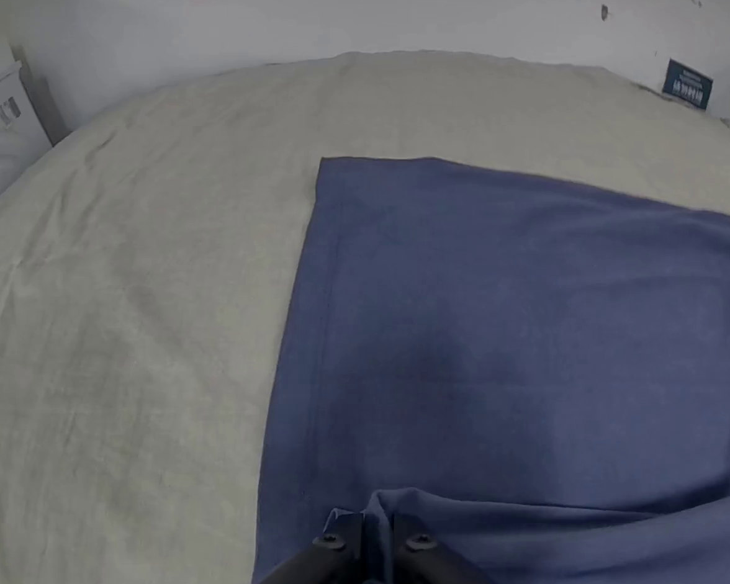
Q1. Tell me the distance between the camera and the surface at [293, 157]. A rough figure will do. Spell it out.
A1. twenty-eight centimetres

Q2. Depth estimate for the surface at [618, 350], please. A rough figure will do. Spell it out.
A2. fourteen centimetres

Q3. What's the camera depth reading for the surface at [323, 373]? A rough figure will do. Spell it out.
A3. fourteen centimetres

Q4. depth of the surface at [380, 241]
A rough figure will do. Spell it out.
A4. twenty centimetres

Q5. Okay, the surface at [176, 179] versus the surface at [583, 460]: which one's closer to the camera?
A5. the surface at [583, 460]

